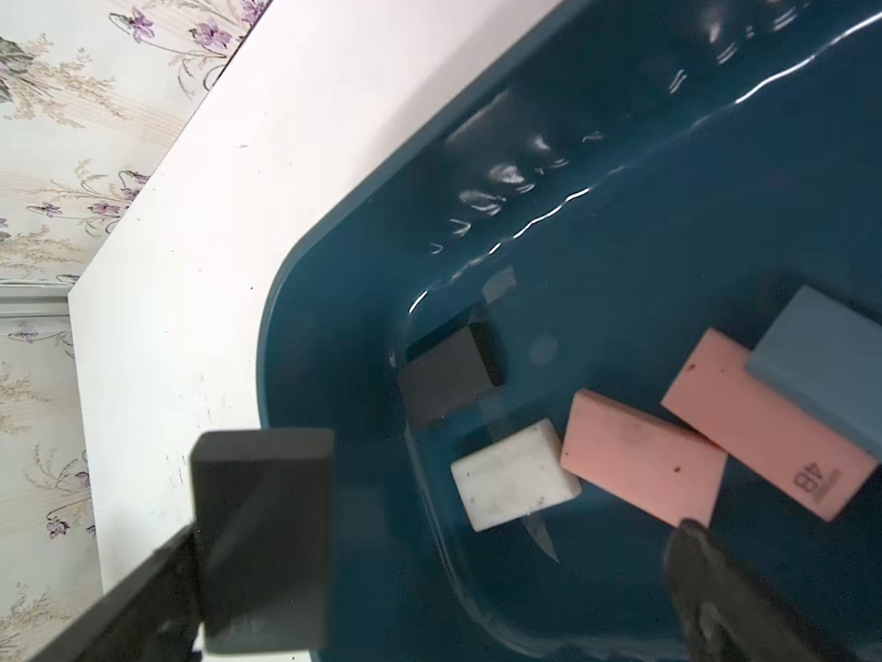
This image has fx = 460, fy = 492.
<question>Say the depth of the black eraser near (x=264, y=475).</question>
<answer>approx. 7.9 cm</answer>
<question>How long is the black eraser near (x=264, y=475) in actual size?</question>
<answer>approx. 3.9 cm</answer>
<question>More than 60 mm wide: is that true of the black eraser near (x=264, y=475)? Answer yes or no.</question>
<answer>no</answer>
